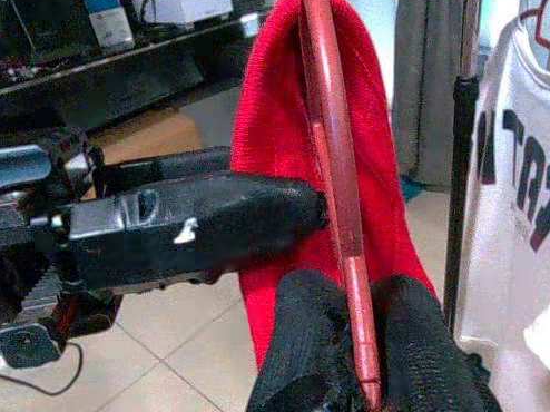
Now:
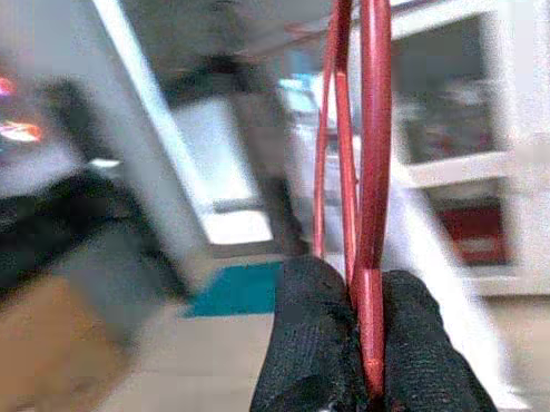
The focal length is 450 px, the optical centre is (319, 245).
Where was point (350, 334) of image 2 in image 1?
on the gripper
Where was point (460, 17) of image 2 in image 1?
out of view
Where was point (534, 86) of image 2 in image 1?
out of view
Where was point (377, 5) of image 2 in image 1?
moved
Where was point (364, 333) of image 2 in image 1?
on the gripper
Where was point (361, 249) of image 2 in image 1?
on the gripper
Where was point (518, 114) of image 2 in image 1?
out of view
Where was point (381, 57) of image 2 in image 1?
moved
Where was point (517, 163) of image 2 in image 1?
out of view
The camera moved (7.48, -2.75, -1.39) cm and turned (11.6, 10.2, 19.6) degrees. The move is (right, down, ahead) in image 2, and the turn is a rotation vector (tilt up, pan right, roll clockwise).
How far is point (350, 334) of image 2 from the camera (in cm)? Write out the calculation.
Match in image 1: it moves with the camera, so can't triangulate
Estimated depth ≈ 7.0 cm
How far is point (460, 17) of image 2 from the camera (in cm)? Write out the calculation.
Match in image 1: out of view, so can't triangulate
Estimated depth ≈ 93.9 cm
